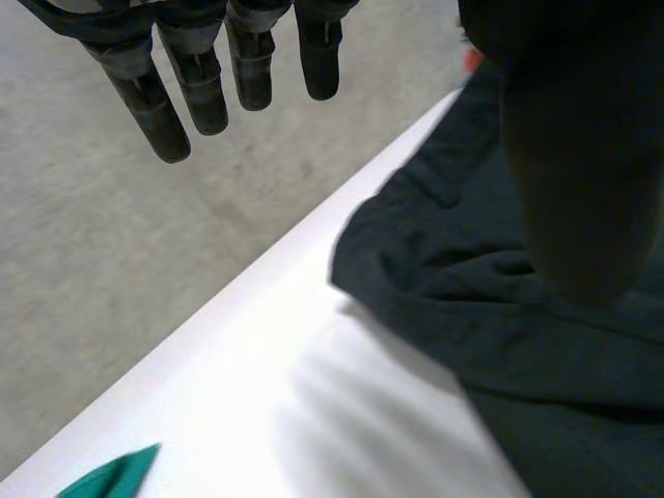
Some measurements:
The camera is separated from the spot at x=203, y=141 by 67.8 centimeters.
